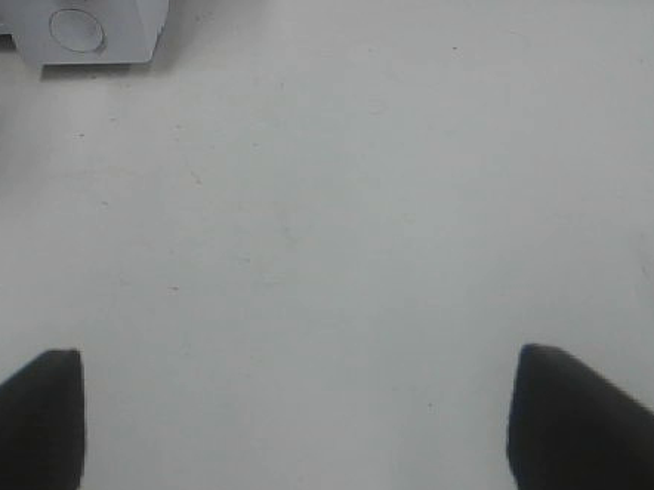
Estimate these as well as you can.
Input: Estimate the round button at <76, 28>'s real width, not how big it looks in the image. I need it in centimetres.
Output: Approximately 3.5 centimetres.
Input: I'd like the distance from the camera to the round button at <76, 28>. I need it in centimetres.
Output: Approximately 49.9 centimetres.
